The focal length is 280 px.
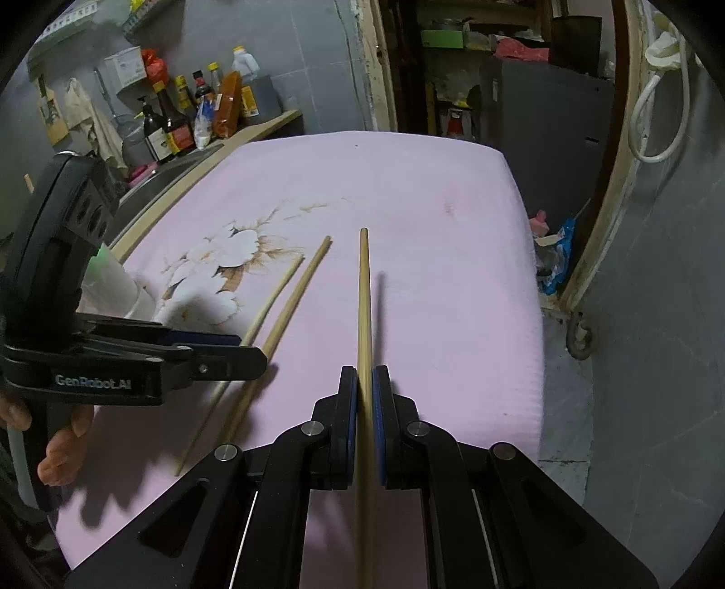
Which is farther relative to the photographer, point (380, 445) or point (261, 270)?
point (261, 270)

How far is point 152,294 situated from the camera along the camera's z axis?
23.2 centimetres

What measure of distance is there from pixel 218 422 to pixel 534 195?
1.233m

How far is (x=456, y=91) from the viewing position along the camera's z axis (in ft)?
4.407

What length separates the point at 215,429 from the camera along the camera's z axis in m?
0.139

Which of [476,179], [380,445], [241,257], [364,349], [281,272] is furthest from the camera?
[476,179]

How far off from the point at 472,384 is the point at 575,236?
3.507ft

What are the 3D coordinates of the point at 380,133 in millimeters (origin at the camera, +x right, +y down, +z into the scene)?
(31, -249, 358)

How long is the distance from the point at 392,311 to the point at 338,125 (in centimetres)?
70.6

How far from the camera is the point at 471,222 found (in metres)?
0.210

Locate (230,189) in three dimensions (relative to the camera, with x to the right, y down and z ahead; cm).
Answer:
(-17.8, -15.7, 33.4)

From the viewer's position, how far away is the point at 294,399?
144 mm

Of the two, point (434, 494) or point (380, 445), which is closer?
point (434, 494)

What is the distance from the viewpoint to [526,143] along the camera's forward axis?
77.4 centimetres

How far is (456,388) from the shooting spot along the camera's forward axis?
0.131 metres

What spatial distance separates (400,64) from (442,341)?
2.821 ft

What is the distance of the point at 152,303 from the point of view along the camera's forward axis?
220 millimetres
